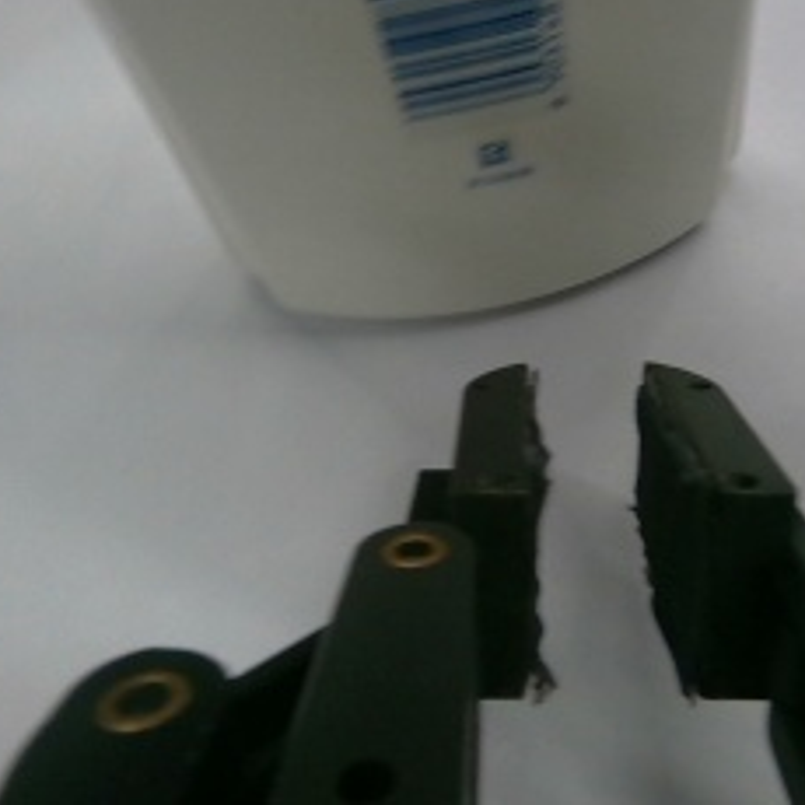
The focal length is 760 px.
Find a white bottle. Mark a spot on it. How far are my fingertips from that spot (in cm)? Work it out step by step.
Where the fingertips would meet: at (580, 428), depth ~ 11.2 cm
White bottle: at (453, 127), depth ~ 10.7 cm
Forward = object depth - fingertip depth = 10.7 - 11.2 = -0.5 cm
Right of the fingertips ~ -1.8 cm
Down from the fingertips ~ -4.3 cm
Straight-line distance = sqrt(forward**2 + right**2 + down**2) = sqrt((-0.5)**2 + (-1.8)**2 + (-4.3)**2) = 4.7 cm
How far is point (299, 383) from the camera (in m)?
0.146
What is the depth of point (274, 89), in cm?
9.9
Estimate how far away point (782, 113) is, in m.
0.165
